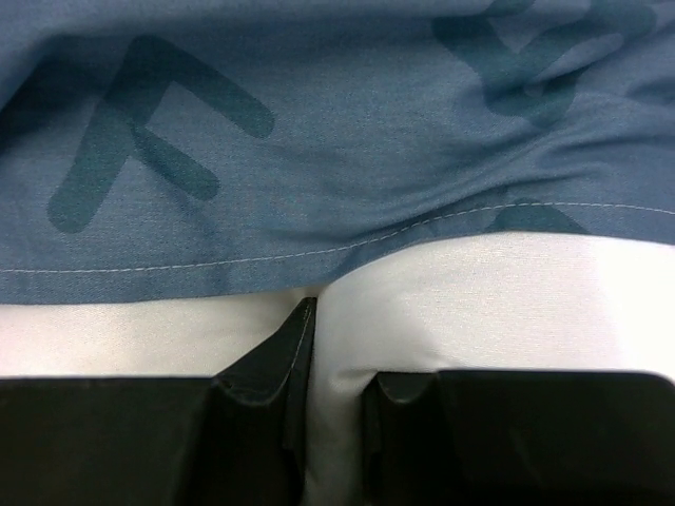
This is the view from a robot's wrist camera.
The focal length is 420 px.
So is the point near column 317, row 137 further from the camera than 5.4 centimetres, would you say?
yes
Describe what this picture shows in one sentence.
A close-up of blue fabric with darker letter-like shapes and a stitched hem lying over white fabric, with the dark jaws of a gripper at the bottom and a fold of the white fabric between them.
Judging from the image, how far is the point near column 317, row 137 from the surface at column 46, row 266, in cm?
9.5
Along the viewing direction, how far away is the surface at column 488, row 247, in cm?
12.2
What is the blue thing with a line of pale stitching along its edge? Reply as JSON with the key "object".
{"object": "a piece of fabric"}
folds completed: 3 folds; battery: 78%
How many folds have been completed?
3 folds have been completed.
